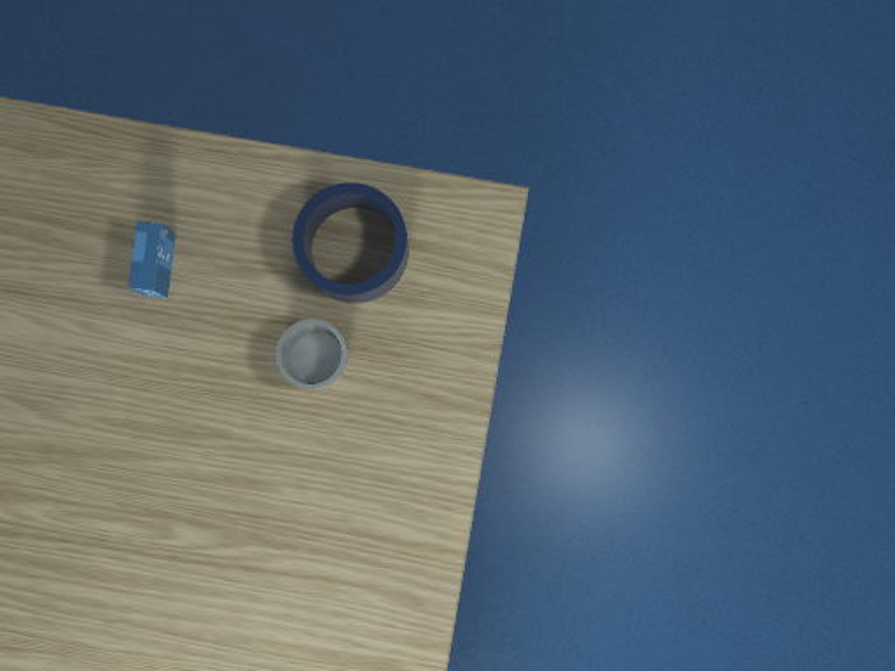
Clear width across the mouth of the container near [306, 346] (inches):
2.0
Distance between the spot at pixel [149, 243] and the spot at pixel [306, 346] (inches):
6.1
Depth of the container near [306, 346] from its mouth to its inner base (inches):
1.3
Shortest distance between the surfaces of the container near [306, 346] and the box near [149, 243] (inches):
4.4
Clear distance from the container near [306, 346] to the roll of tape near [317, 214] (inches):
0.9
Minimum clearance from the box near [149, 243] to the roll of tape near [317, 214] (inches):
4.4
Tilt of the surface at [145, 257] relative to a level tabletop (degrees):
0
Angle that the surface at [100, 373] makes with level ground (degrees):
0
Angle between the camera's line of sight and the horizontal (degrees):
84
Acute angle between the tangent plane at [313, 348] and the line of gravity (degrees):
90
